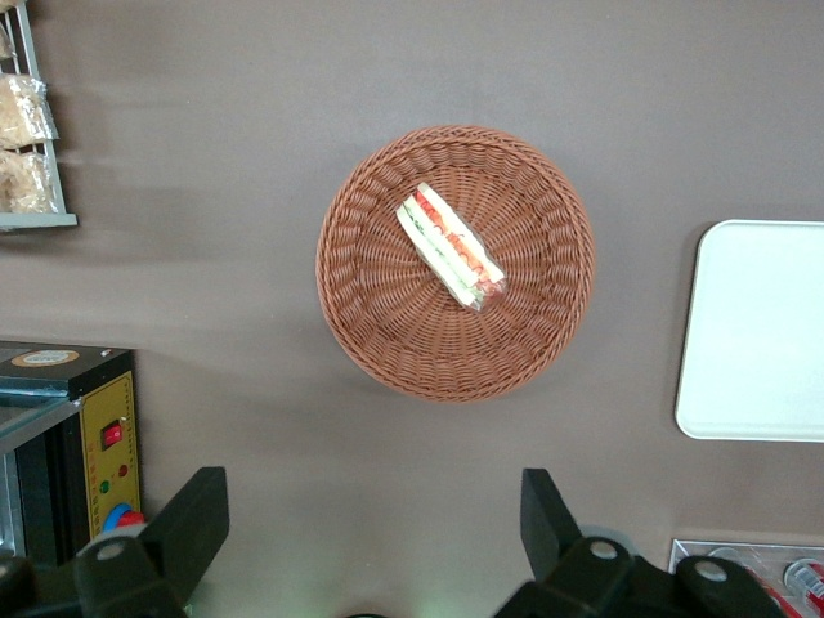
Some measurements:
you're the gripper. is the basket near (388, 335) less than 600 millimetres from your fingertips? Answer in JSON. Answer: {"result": true}
